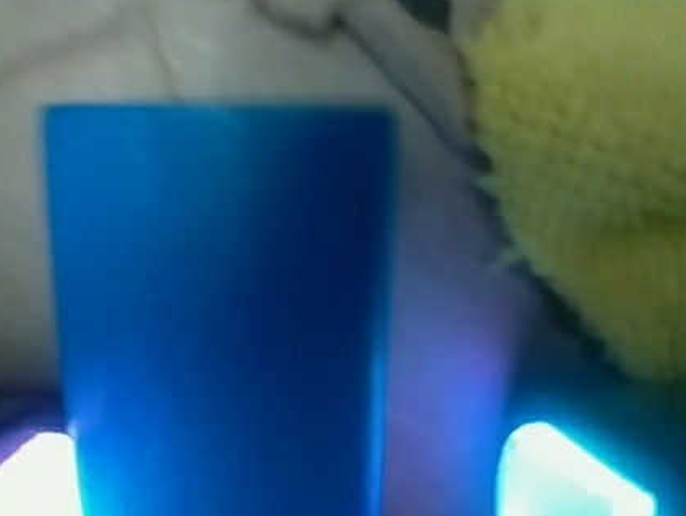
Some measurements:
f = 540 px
If I drew a straight line from the yellow cloth at <643, 145> to the point at <10, 25>, how long would it be?

Approximately 2.7 in.

In three-dimensional space, how far apart are the point at <545, 281> and the point at <467, 484>?

Approximately 1.1 in.

what is distance of the yellow cloth at <643, 145> to the camera

Approximately 2.2 in.

Could you check if the point at <18, 215> is closer to the camera than 4 in?

Yes.

What's the range from the camera to the point at <467, 484>?

Approximately 2.8 in.

Is the camera more than 1 in away from the point at <471, 380>?

Yes.

the camera and the point at <545, 281> more than 1 in apart?

Yes.

